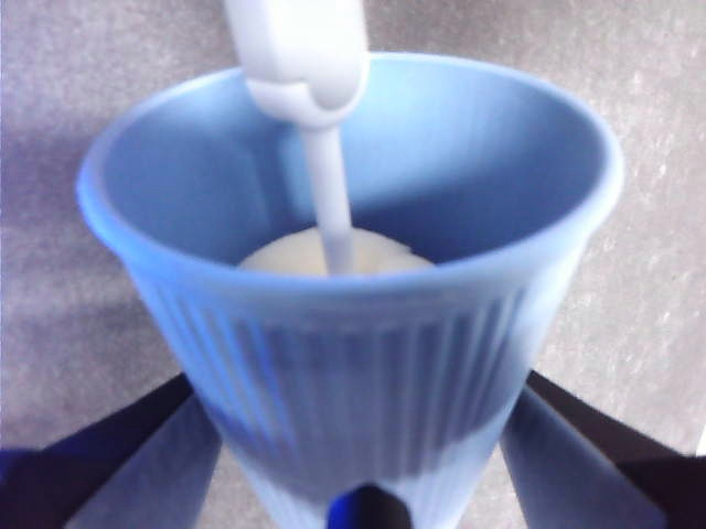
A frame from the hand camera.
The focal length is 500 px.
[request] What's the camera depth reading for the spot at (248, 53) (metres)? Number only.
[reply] 0.10
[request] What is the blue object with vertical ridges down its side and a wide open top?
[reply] It is a ribbed plastic cup.
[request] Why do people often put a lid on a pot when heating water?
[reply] A lid traps heat and steam, so the water boils sooner.
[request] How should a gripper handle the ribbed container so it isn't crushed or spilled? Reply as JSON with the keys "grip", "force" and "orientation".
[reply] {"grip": "hold the outer wall from opposite sides", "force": "gentle", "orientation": "keep the open top facing up"}
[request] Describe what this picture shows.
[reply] A robot's gripper is at a ribbed blue cup over a speckled grey surface, and a white object with a thin shaft stands inside the cup.
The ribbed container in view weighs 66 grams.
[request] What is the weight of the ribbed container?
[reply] 66 grams
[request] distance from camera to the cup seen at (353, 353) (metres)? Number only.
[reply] 0.06
